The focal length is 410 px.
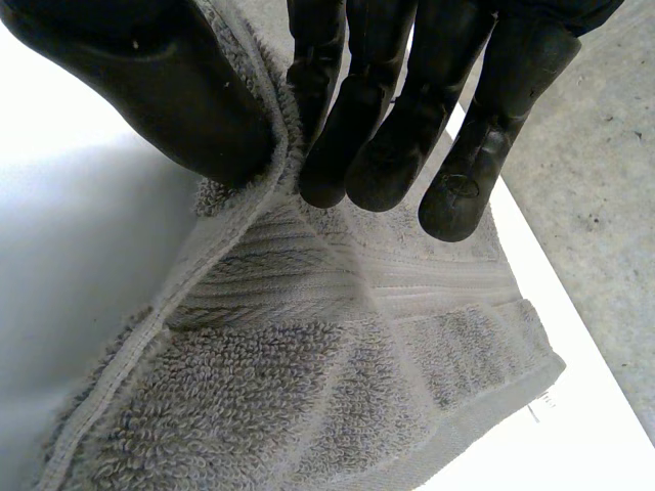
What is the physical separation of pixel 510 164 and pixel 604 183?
0.125m

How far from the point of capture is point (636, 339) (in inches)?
20.58

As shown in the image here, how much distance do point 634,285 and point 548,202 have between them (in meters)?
0.152

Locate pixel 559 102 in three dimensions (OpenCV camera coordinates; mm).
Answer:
(332, -197, 563)

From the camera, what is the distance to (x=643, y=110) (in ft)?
1.662

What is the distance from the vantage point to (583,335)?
0.542 metres

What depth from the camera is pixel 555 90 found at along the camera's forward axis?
1.858 feet

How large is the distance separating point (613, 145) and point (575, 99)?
8.1 centimetres

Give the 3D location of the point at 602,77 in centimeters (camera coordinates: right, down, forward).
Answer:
(37.1, -22.0, 53.2)

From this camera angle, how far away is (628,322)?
527mm

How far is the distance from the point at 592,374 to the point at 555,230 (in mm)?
197

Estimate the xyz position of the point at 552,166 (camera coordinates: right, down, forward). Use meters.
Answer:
(0.327, -0.109, 0.574)

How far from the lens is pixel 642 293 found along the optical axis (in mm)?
517

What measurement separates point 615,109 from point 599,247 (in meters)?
0.182

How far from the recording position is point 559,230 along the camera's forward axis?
57.2 cm

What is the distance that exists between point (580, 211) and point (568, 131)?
11.3cm

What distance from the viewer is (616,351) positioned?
1.758 feet

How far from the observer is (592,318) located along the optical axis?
552 millimetres
